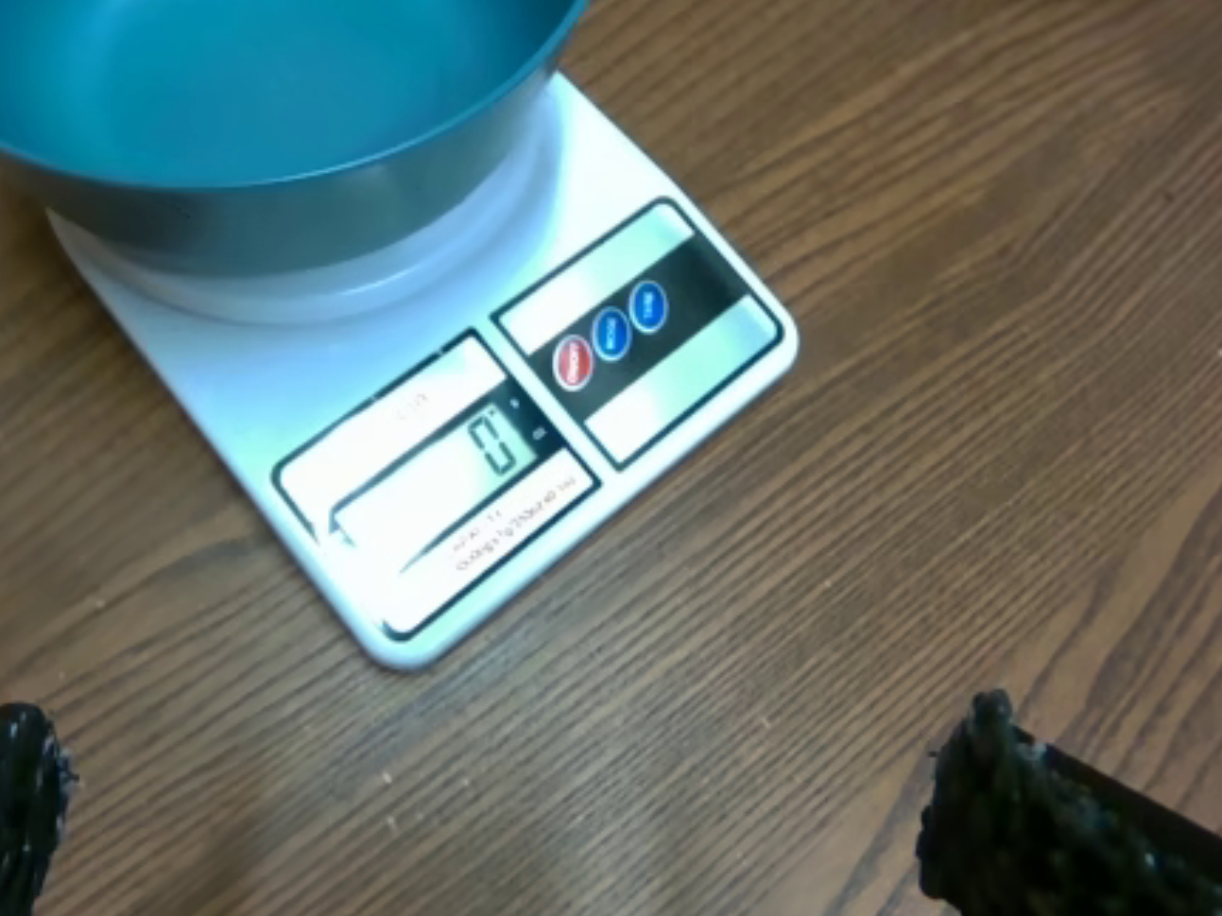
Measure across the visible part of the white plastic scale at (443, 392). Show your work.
Physical size: about 15.0 cm
Opposite edges: (222, 456), (633, 144)
Apparent size = sqrt((633 - 222)^2 + (456 - 144)^2) = 516 px
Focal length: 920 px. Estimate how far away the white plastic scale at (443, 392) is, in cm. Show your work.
Distance = focal length * physical size / apparent size = 920 * 15.0 / 516 = 26.7 cm
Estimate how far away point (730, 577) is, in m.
0.252
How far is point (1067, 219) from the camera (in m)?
0.305
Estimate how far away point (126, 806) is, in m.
0.222
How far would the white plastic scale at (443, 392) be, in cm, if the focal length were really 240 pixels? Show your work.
Distance = focal length * physical size / apparent size = 240 * 15.0 / 516 = 7.0 cm
